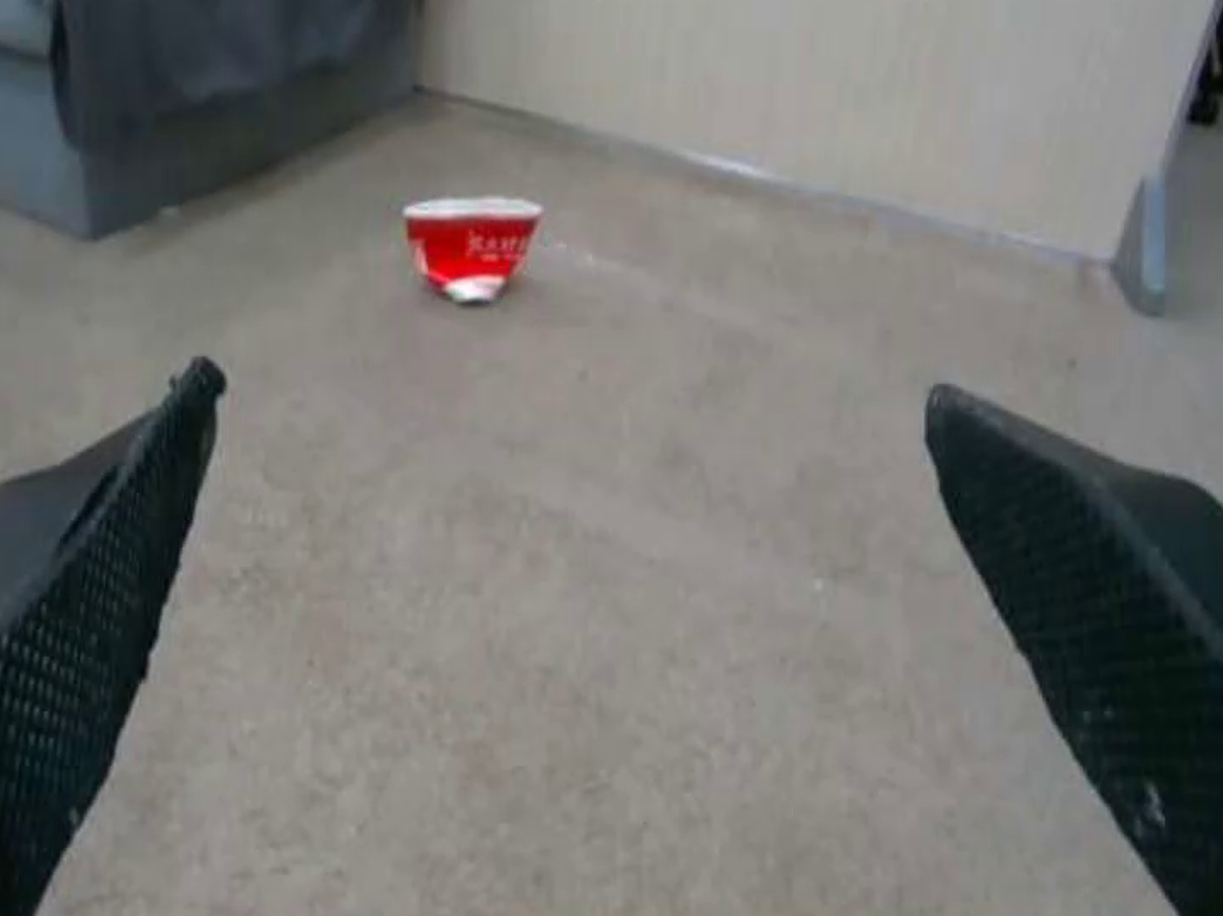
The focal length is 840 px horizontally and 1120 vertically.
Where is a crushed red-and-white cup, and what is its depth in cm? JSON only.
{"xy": [468, 243], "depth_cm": 96.6}
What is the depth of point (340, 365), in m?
0.862
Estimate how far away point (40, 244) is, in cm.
102.2
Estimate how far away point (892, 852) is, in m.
0.482
